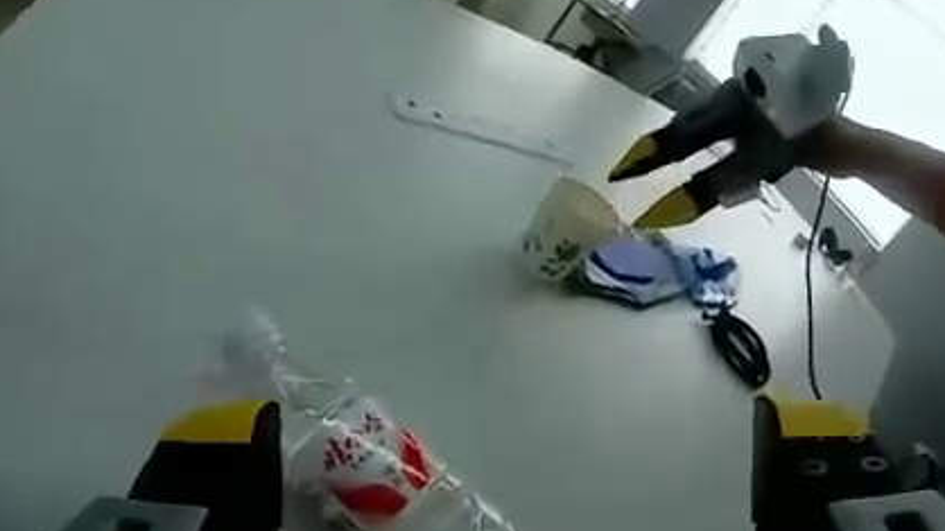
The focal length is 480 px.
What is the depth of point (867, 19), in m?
2.04
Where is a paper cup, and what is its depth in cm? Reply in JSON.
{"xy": [561, 229], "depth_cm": 39.2}
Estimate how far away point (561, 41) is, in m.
3.43
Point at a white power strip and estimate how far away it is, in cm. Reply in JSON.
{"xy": [480, 125], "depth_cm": 61.5}
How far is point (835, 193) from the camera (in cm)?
215.3
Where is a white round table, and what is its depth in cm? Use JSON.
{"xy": [166, 157], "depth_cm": 27.4}
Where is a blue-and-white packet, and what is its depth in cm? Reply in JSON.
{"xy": [649, 265], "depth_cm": 55.2}
